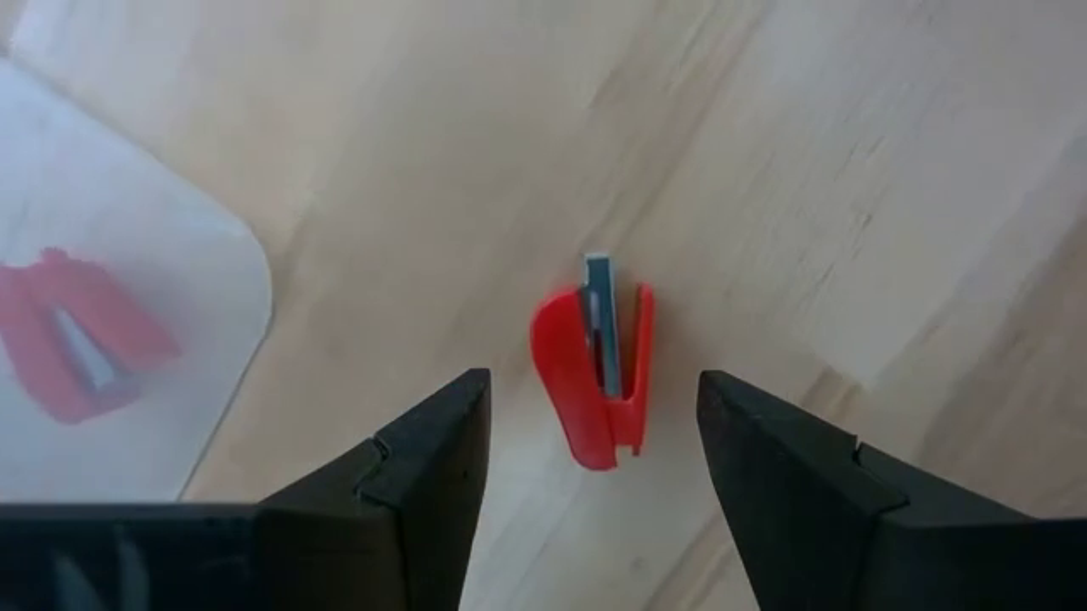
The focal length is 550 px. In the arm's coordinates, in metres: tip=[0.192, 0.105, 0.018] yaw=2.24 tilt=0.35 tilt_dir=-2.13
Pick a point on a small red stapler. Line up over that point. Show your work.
Small red stapler: pixel (578, 399)
Going straight down, the gripper lands at: (599, 398)
Error right in the image ≈ -0.004 m
Error up in the image ≈ 0.000 m
Image right, in the arm's axes = (cos(yaw), sin(yaw)) = (cos(2.24), sin(2.24)) = (-0.620, 0.784)
Image up, in the arm's axes = (-sin(yaw), cos(yaw)) = (-0.784, -0.620)
Move = error right · image right + error up · image up = -0.004 · (-0.620, 0.784) + 0.000 · (-0.784, -0.620) = (0.002, -0.003) m
Target = tip + move = (0.192, 0.105) + (0.002, -0.003) = (0.194, 0.102) m
Distance to move = √(0.002² + (-0.003)²) = 0.004 m
Lined up to begin with (within 0.02 m)? 0.004 < 0.02, so yes
